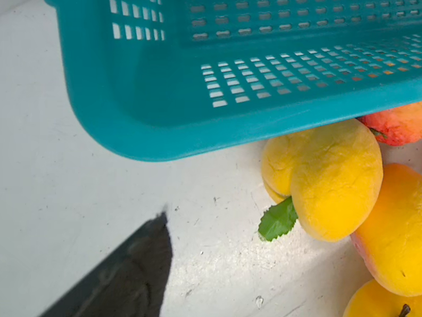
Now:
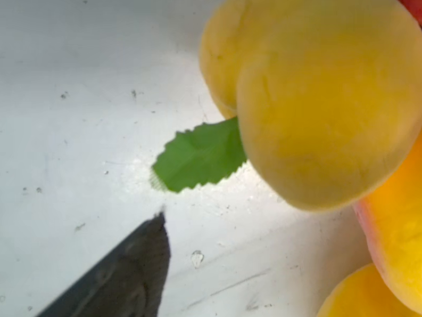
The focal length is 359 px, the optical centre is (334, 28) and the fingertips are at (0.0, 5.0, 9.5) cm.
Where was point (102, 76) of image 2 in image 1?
[196, 193]
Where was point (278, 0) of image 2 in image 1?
[303, 136]
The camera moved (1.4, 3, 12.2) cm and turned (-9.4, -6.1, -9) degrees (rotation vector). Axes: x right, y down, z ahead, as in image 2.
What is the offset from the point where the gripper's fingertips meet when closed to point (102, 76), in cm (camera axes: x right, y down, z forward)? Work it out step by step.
Same point in image 1: (196, 193)
Lens distortion: small
With the camera's turn undone = (196, 193) rotated by (9.4, 6.1, 9) degrees = (227, 104)
Shift in x = 227 − 102 = 125 px
Pixels from centre = 227 − 334 = -107 px
Depth = (focal length × move right − pixels from centre × move ahead) / shift = (359 × 1.4 − (-107) × 12.2) / 125 = (502.6 − (-1305.4)) / 125 = 1808 / 125 = 14.5 cm
Right of the camera = (x − centre x) × depth / focal length = (102 − 334) × 14.5 / 359 = -9.4 cm
Down from the camera = (y − centre y) × depth / focal length = (76 − 28) × 14.5 / 359 = 1.9 cm
Offset = (right, down, depth) − fingertips = (-9.4, 1.9, 14.5) − (0.0, 5.0, 9.5) = (-9.4, -3.1, 5.0) cm
Between the fingers? no
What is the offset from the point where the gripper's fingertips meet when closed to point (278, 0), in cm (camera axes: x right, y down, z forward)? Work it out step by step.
Same point in image 1: (303, 136)
Lens distortion: small, but non-square pixels can throw off triangulation
Depth by eye ≈ 10.5 cm
Right of the camera = (x − centre x) × depth / focal length = (278 − 334) × 10.5 / 359 = -1.6 cm
Down from the camera = (y − centre y) × depth / focal length = (0 − 28) × 10.5 / 359 = -0.8 cm
Offset = (right, down, depth) − fingertips = (-1.6, -0.8, 10.5) − (0.0, 5.0, 9.5) = (-1.6, -5.8, 1.0) cm
Between the fingers? no
